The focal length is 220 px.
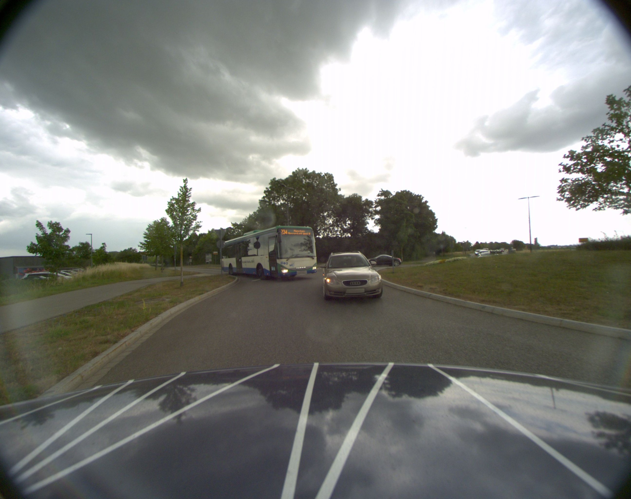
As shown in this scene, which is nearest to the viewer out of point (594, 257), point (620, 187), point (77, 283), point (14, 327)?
point (14, 327)

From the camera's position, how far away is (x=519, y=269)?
331 inches

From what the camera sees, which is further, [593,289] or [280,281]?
[280,281]

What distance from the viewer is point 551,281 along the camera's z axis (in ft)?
21.5

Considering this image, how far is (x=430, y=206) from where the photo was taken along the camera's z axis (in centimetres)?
4461

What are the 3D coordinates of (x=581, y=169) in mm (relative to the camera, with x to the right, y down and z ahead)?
(13298, -4126, 11135)

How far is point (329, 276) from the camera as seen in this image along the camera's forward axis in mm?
7092

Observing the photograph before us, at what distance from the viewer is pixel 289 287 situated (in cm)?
1066

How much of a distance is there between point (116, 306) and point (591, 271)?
1542cm

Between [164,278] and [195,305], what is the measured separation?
13759 mm

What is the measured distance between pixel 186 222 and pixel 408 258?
3897cm

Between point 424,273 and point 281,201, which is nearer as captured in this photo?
point 424,273

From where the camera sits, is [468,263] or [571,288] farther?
[468,263]

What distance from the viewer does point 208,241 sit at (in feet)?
229

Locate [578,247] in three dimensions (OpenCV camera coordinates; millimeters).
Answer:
(13246, -213, 11208)

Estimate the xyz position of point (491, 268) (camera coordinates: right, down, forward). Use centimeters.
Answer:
(739, 69, 935)

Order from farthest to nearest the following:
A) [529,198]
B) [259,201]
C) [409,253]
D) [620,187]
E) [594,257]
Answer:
1. [409,253]
2. [259,201]
3. [529,198]
4. [620,187]
5. [594,257]

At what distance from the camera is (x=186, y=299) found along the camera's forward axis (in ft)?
26.9

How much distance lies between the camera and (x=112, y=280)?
1623 centimetres

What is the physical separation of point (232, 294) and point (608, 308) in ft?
35.6

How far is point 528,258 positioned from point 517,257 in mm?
1246

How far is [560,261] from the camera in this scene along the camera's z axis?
8839 millimetres

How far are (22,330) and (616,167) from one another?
20724mm
